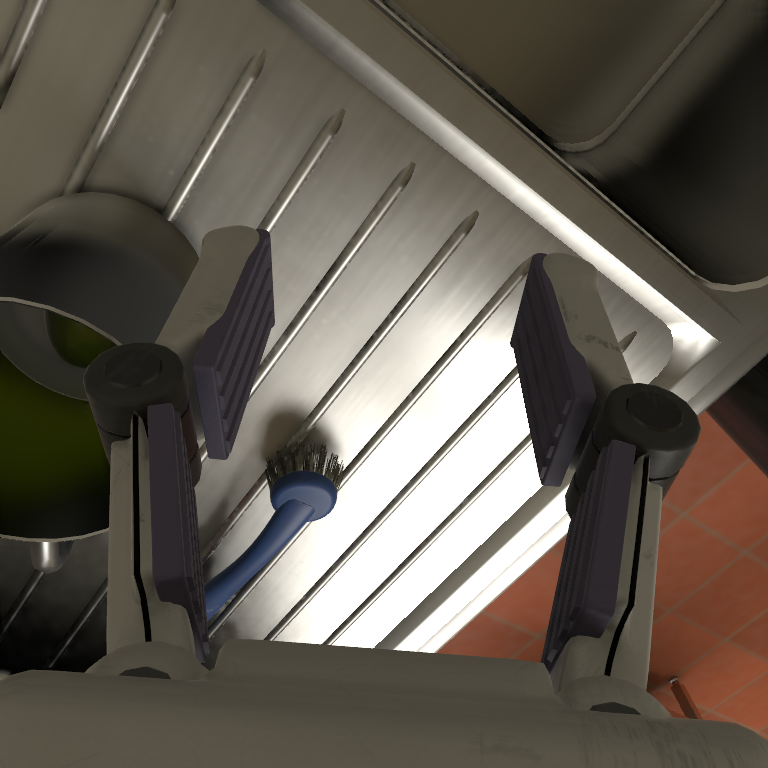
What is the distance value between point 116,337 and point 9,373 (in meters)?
0.139

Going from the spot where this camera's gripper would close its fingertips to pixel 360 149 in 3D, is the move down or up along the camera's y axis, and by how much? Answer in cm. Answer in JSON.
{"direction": "up", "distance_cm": 10.7}

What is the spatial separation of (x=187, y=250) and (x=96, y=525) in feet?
0.476

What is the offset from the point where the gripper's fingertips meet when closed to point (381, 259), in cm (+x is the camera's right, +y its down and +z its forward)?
(-0.4, -5.7, 23.1)

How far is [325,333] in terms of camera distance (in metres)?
0.388

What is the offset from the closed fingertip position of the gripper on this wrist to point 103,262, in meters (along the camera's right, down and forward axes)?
(-0.115, -0.036, 0.126)

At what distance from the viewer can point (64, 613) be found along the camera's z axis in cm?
48.7

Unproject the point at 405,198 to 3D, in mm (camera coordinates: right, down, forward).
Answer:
(12, -100, 350)

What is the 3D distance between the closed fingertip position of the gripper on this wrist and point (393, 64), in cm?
22.2

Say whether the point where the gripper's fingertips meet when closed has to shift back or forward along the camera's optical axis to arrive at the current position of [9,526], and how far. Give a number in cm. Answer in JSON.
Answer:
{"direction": "forward", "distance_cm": 13.5}

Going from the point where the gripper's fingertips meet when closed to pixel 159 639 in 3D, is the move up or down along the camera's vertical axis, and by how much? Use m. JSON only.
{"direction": "down", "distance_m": 0.044}

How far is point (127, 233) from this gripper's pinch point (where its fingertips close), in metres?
0.207

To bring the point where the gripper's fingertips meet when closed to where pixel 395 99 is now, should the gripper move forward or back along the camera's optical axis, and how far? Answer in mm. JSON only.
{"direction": "forward", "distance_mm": 185}

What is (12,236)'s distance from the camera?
272 millimetres

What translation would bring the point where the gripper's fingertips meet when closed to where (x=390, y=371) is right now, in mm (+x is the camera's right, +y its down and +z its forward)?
(2, 5, 271)

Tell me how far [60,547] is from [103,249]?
0.480ft

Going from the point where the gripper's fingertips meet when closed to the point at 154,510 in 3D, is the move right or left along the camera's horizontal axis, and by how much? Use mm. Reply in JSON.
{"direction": "left", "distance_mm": 32}

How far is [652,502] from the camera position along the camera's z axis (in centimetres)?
9.8

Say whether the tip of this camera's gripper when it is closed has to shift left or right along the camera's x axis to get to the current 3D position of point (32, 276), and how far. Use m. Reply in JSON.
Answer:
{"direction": "left", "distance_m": 0.127}

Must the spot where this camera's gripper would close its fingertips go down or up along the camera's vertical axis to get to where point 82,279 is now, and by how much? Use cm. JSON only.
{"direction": "up", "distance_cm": 2.6}
